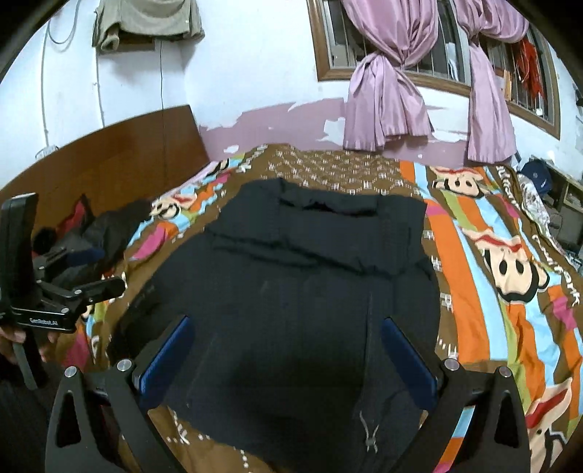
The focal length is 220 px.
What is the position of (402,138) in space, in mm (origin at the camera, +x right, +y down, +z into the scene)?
(636, -640, 1014)

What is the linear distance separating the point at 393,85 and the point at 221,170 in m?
1.035

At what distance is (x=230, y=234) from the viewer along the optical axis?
1.570 feet

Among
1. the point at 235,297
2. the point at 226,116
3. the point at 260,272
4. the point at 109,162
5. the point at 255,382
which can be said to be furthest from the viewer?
the point at 226,116

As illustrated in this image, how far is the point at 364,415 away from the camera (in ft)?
0.617

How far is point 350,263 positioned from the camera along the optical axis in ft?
1.241

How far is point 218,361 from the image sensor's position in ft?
0.795

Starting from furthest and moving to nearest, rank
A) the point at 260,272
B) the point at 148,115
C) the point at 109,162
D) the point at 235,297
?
the point at 148,115 > the point at 109,162 > the point at 260,272 > the point at 235,297

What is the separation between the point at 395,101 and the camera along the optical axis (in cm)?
85.0

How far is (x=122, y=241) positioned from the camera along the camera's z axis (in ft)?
1.997

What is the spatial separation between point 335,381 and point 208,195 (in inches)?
34.81

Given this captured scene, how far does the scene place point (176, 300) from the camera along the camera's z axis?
12.93 inches

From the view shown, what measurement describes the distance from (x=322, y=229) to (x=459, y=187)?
0.832 meters

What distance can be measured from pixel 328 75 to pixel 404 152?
2.017 feet

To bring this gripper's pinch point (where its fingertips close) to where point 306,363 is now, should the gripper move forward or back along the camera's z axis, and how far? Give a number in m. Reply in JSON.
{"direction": "forward", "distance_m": 0.109}

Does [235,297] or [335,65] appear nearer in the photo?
[235,297]

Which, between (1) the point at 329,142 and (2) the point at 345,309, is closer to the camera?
(2) the point at 345,309

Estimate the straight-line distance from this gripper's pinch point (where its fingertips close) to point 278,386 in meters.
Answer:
0.140

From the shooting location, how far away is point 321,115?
1.100 metres

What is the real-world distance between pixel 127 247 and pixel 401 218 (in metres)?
0.836

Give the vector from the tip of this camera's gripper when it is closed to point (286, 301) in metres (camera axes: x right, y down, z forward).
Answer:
(-0.004, 0.035, 0.198)

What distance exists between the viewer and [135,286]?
0.465 m

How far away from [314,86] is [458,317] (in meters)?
1.269

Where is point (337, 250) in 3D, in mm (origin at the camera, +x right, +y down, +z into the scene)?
(89, -4, 395)

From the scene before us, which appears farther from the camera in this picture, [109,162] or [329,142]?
[329,142]

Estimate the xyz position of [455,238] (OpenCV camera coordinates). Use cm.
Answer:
(39.9, -3.6, 42.5)

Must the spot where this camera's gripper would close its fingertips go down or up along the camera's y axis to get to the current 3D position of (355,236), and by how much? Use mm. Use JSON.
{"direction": "up", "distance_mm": 70}
